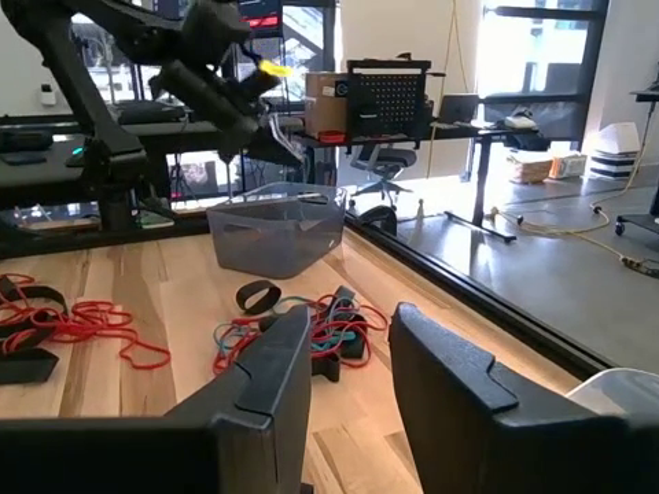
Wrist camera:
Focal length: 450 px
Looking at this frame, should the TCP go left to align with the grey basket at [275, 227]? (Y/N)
Y.
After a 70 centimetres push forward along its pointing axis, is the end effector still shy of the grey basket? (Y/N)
N.
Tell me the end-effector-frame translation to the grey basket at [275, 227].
Left: 5.8 centimetres, down: 11.0 centimetres and forward: 42.4 centimetres.
